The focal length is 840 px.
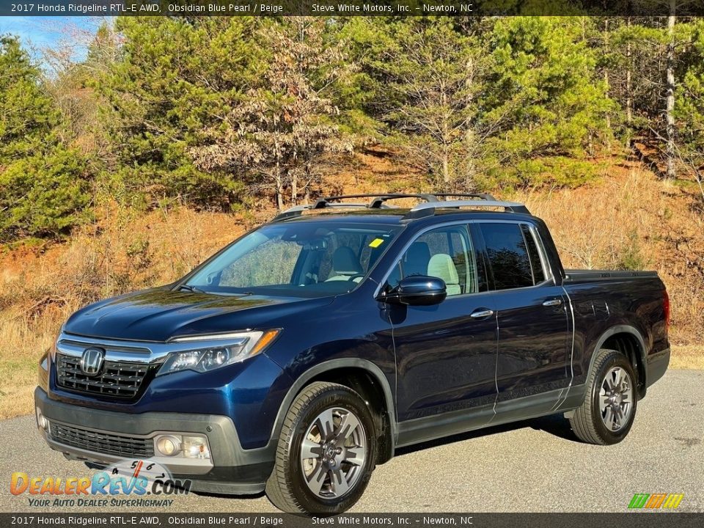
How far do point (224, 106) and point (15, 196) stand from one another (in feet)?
31.7

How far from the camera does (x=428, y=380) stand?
561 cm

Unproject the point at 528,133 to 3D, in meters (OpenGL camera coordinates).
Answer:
(6.67, 4.92, -31.64)

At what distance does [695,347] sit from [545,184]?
19.8 metres

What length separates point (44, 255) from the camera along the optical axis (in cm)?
3456

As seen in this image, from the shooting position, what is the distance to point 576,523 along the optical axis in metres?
5.00

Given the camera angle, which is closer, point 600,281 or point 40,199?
point 600,281

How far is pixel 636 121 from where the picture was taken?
126 ft

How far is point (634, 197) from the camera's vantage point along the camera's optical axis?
3172cm

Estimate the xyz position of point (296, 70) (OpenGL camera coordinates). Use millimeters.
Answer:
(-1945, 6788, -29391)

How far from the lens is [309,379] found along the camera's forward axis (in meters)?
4.91

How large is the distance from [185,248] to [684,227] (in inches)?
677

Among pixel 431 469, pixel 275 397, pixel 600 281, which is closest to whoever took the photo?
pixel 275 397

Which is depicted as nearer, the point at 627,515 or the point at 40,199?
the point at 627,515

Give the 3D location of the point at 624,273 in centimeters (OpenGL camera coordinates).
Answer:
(248, -9, -762)

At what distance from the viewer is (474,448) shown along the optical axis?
6.75 m

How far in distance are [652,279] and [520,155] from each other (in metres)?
24.9

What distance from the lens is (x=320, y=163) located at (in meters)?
33.2

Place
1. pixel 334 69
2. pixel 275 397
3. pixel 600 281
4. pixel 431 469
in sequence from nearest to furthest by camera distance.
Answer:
pixel 275 397 < pixel 431 469 < pixel 600 281 < pixel 334 69

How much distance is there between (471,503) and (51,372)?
2.80 metres

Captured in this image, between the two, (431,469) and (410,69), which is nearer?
(431,469)

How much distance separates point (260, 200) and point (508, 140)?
9.80 m

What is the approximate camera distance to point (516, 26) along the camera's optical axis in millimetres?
31281
